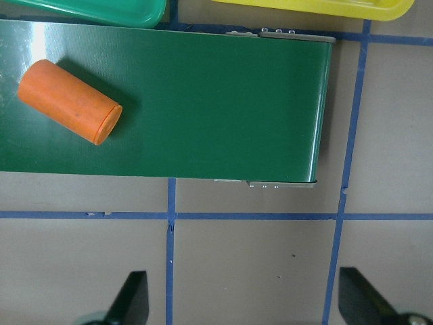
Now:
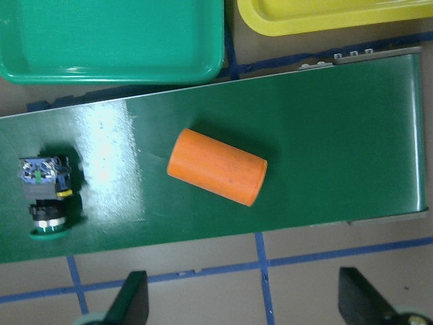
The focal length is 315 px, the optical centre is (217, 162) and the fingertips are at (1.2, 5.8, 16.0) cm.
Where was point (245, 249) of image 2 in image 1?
[156, 199]
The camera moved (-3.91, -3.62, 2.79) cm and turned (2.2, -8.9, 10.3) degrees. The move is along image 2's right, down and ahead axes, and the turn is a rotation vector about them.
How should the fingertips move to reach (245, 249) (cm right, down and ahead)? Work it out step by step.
In image 1: (156, 199)
Lens distortion: small
Without the rotation = (156, 199) rotated by (-2.2, 8.9, -10.3) degrees = (214, 216)
Disparity in y = 216 − 249 = -33 px
Pixels from centre = 216 − 162 = 54 px
Depth = (focal length × move down − pixels from centre × move ahead) ÷ disparity = (315 × (-3.62) − 54 × 2.79) ÷ (-33) = (-1140.3 − 150.66) ÷ (-33) = -1290.96 ÷ (-33) = 39.1 cm
Right of the camera = (x − centre x) × depth ÷ focal length = (245 − 217) × 39.1 ÷ 315 = 3.5 cm
Down from the camera = (y − centre y) × depth ÷ focal length = (249 − 162) × 39.1 ÷ 315 = 10.8 cm
From the fingertips = (right, down, depth) − fingertips = (3.5, 10.8, 39.1) − (1.2, 5.8, 16.0) = (2.3, 5.0, 23.1) cm
Is that point where the fingertips would close? no
